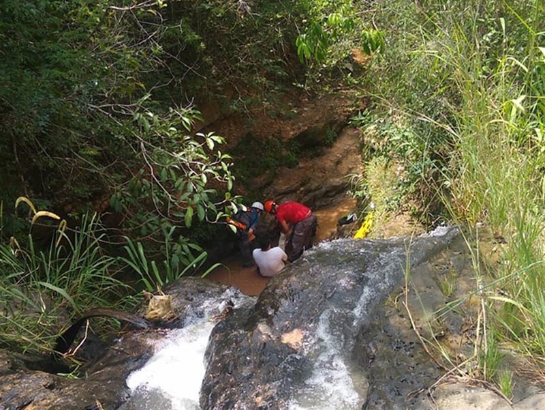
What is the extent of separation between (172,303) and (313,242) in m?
3.73

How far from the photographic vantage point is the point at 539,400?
1.86 meters

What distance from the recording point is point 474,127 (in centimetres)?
300

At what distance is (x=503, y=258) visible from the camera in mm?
2301

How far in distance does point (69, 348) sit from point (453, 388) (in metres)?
2.31

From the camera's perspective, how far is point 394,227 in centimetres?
515

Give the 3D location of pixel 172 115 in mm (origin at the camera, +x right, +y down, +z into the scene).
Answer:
(-899, -804, 4355)

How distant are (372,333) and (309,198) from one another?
17.3 feet

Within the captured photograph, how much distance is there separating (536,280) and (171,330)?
2232 mm

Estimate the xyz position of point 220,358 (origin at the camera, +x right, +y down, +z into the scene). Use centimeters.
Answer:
(-29, 87, 273)

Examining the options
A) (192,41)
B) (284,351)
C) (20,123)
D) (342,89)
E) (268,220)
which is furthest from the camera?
(342,89)

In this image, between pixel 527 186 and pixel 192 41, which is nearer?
pixel 527 186

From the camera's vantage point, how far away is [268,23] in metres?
7.09

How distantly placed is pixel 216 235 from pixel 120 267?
1919 mm

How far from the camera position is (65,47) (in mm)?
3533

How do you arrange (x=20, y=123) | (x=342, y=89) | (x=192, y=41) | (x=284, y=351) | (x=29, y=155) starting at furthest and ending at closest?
1. (x=342, y=89)
2. (x=192, y=41)
3. (x=29, y=155)
4. (x=20, y=123)
5. (x=284, y=351)

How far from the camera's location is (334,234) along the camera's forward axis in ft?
22.7

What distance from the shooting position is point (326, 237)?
23.1 ft

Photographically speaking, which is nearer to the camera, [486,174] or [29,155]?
[486,174]

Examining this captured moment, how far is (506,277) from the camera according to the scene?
1.87m

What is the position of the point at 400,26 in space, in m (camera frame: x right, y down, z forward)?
(1.36, -1.89, 5.13)

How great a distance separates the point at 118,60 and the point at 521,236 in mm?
3311
